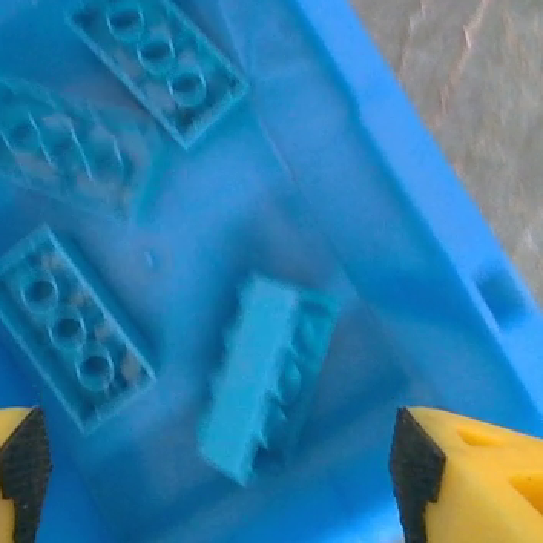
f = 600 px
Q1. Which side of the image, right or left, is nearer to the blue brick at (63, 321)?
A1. left

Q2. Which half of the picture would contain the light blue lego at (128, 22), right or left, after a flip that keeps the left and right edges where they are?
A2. left

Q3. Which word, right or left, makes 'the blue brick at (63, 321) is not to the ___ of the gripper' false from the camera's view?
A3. left

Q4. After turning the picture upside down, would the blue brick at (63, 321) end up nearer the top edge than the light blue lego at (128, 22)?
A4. yes

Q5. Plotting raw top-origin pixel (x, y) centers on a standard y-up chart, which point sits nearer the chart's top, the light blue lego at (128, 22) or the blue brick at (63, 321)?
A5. the blue brick

